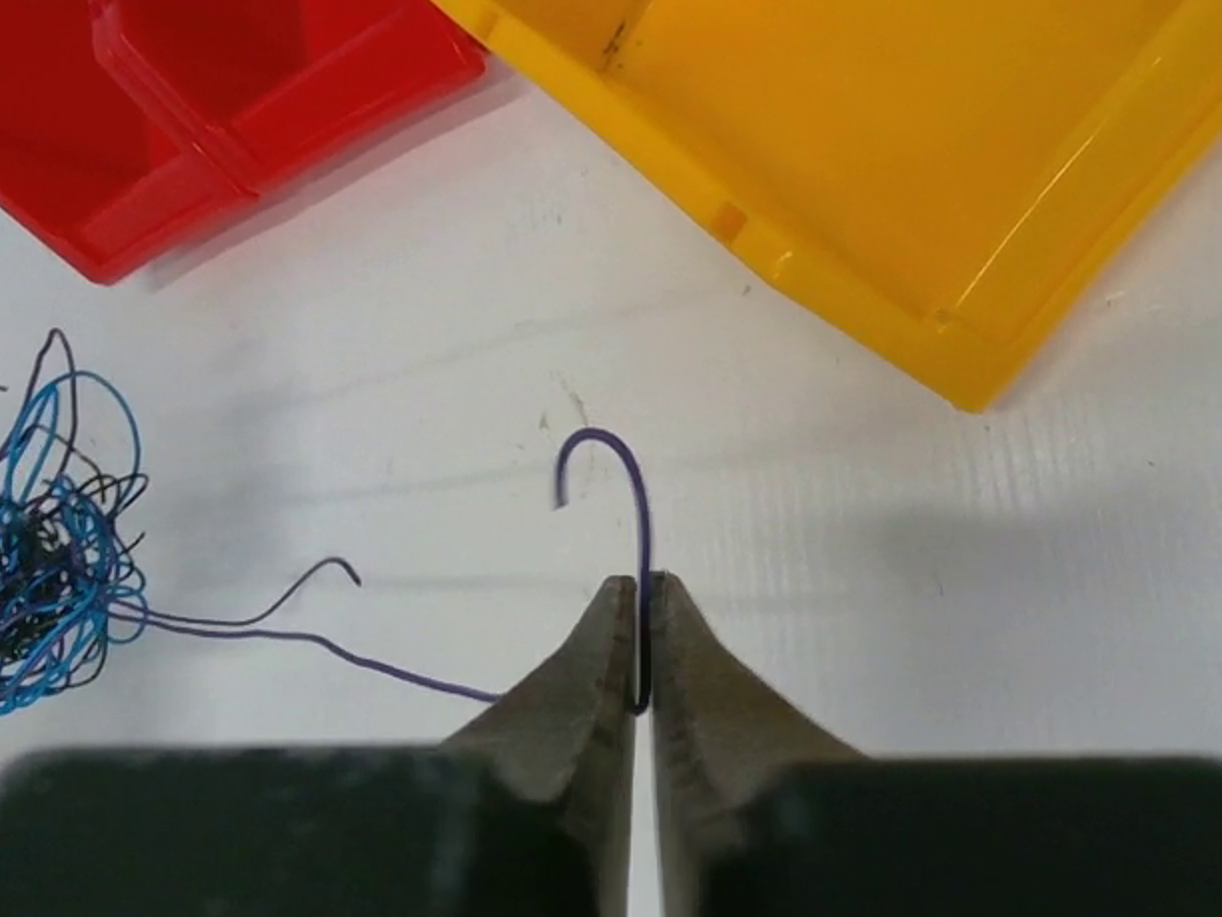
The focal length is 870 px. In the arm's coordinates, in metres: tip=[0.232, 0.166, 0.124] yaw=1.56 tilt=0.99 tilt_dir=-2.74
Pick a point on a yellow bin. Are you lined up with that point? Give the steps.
Yellow bin: pixel (921, 160)
Spot straight below the gripper: (857, 548)
Error right in the picture ~ 0.019 m
Error up in the picture ~ 0.106 m
Picture right, in the arm's axes = (cos(yaw), sin(yaw)) = (cos(1.56), sin(1.56)) = (0.011, 1.000)
Picture up, in the arm's axes = (-sin(yaw), cos(yaw)) = (-1.000, 0.011)
Move = error right * picture right + error up * picture up = 0.019 * (0.011, 1.000) + 0.106 * (-1.000, 0.011) = (-0.106, 0.020) m
Target = tip + move = (0.232, 0.166) + (-0.106, 0.020) = (0.126, 0.186) m
Length of the move = sqrt((-0.106)**2 + 0.020**2) = 0.108 m
Lined up (within 0.02 m)? 0.108 >= 0.02, so no
